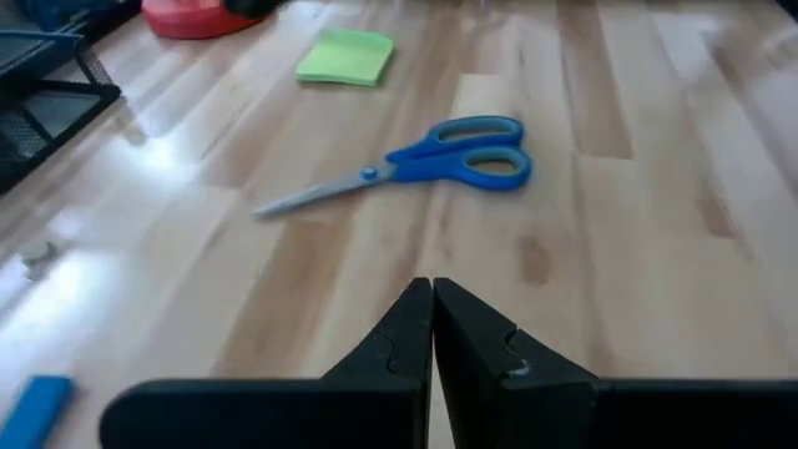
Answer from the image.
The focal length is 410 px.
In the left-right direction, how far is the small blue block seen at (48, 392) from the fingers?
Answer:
It's 17.6cm left.
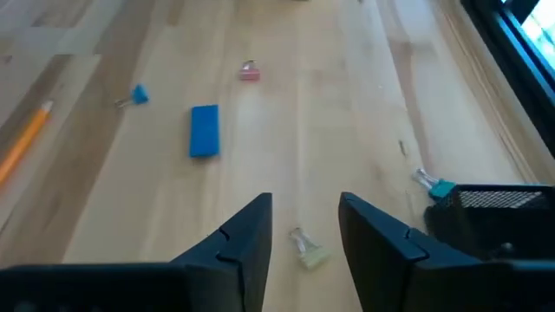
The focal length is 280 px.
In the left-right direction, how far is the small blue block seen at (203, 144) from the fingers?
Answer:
It's 6.6cm left.
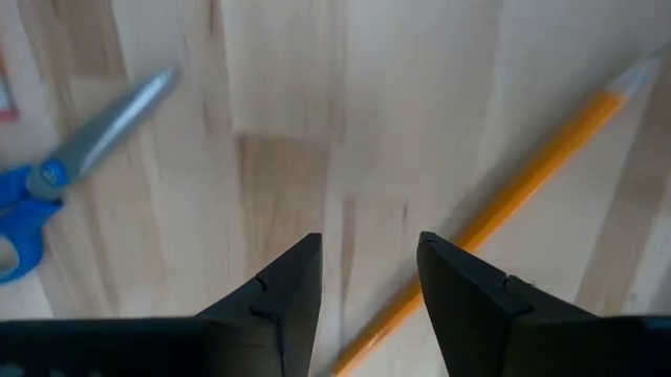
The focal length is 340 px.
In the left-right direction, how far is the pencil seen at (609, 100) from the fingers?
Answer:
It's 6.9cm right.
